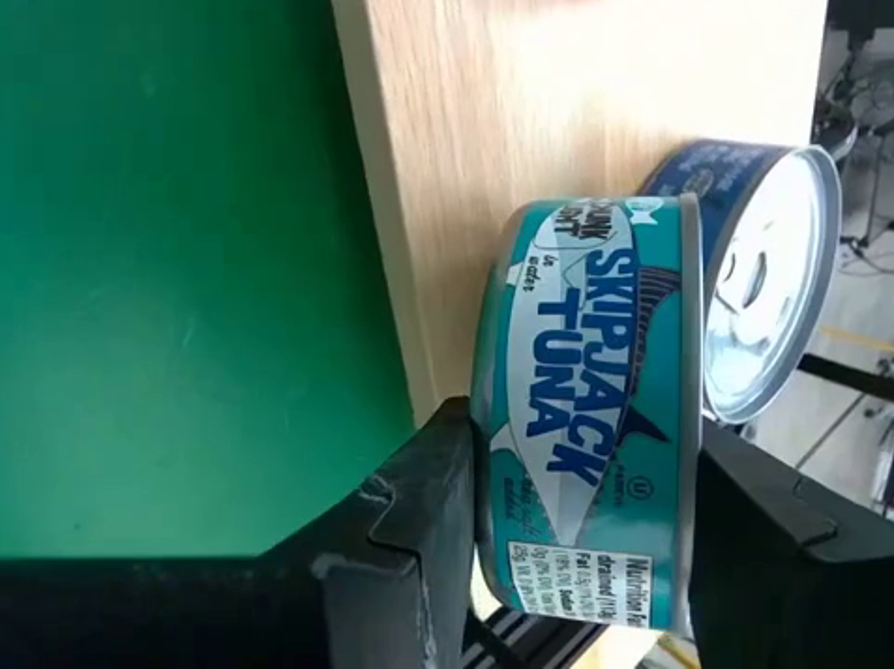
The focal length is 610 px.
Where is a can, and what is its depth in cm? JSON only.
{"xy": [587, 362], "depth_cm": 8.9}
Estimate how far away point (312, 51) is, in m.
0.146
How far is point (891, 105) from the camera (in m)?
2.640
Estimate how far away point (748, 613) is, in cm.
7.1
